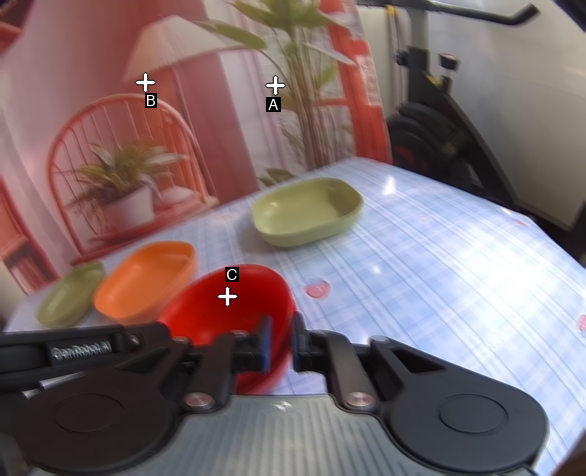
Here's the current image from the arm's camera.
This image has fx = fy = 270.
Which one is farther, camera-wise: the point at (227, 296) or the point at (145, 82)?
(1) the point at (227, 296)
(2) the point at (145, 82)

2

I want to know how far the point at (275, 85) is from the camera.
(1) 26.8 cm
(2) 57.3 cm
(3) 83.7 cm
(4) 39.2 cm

2

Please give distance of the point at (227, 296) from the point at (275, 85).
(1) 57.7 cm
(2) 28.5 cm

1

